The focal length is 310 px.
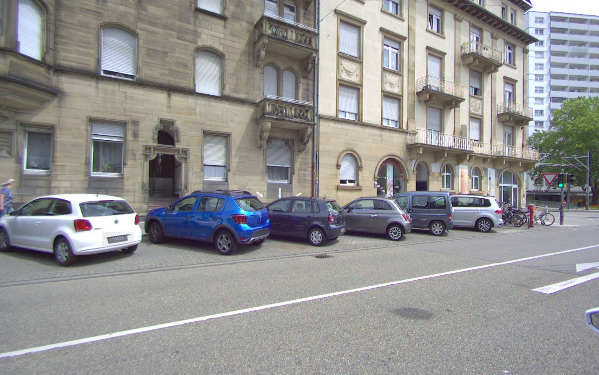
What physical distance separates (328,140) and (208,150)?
21.6 feet

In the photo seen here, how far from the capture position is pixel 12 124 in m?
10.5

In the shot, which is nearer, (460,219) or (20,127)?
(20,127)

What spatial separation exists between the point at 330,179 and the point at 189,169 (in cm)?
761

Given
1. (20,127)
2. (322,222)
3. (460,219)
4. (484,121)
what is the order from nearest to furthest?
(322,222), (20,127), (460,219), (484,121)

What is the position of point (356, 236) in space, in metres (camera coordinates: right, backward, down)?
(2.05, -11.46, 1.66)

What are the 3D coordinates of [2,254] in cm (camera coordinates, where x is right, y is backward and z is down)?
(-696, -716, 145)

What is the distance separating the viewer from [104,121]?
39.5 ft

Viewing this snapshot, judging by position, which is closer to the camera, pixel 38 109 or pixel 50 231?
pixel 50 231

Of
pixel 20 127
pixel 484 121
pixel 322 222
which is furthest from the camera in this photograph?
pixel 484 121

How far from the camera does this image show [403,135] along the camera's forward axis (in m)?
20.3

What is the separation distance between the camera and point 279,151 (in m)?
15.9

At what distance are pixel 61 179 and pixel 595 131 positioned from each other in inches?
2987

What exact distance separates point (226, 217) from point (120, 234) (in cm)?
246

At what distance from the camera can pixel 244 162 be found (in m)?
14.7

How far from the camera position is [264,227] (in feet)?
29.0

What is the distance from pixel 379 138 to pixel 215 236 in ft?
45.3

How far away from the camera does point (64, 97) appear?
36.6ft

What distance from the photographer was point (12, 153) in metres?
10.5

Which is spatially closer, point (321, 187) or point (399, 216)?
point (399, 216)

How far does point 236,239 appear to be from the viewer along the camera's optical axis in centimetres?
802

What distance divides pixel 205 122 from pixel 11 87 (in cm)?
635

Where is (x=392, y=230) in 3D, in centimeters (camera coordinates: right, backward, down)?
(331, -1121, 143)
